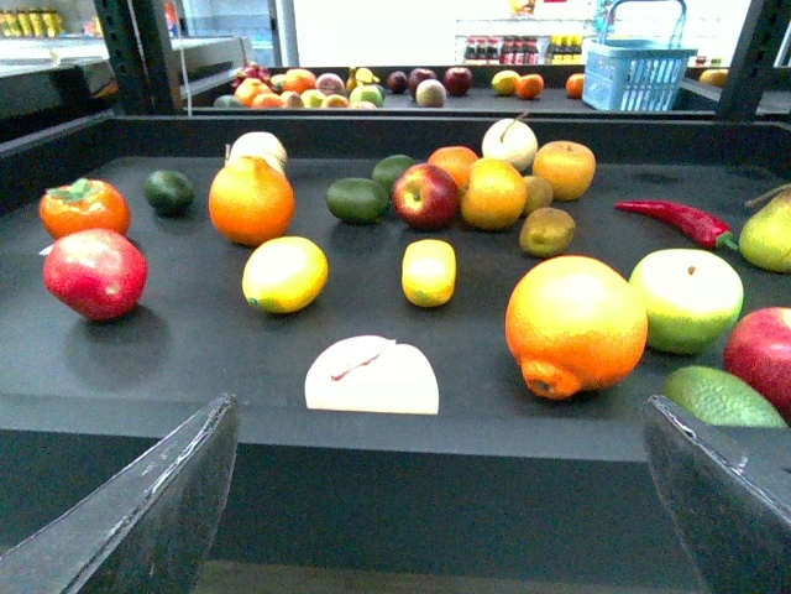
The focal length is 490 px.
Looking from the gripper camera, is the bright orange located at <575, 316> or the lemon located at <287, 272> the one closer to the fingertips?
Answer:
The bright orange.
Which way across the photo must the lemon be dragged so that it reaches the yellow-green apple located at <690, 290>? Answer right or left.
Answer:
Right.
